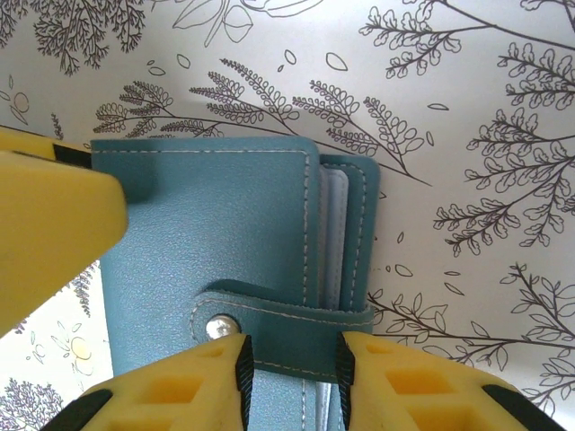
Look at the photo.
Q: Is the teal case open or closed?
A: The teal case is closed, with its strap across the front.
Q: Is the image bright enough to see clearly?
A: Yes, the scene is lit well enough to see the stitching and the printed leaves clearly.
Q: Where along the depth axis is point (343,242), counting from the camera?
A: 0.093 meters, roughly.
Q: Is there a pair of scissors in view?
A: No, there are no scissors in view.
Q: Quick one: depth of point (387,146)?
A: It's 0.095 meters away.
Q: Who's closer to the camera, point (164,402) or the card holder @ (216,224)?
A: The nearer one is point (164,402).
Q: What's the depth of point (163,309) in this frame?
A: The camera is 0.105 meters from point (163,309).
